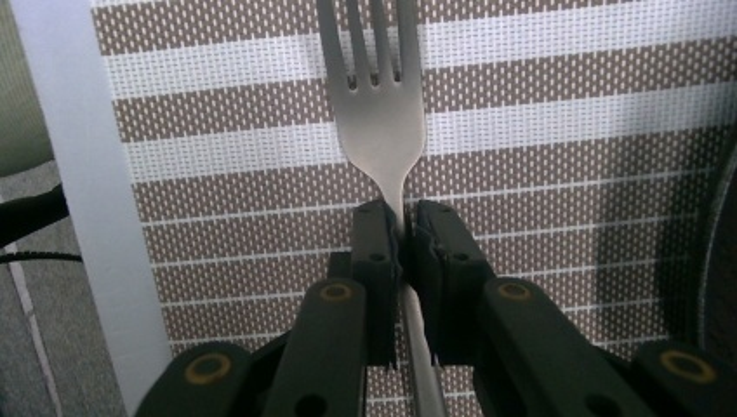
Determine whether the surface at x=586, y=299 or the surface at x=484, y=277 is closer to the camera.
the surface at x=484, y=277

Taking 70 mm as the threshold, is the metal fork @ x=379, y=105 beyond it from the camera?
yep

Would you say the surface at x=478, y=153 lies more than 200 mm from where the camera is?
nope

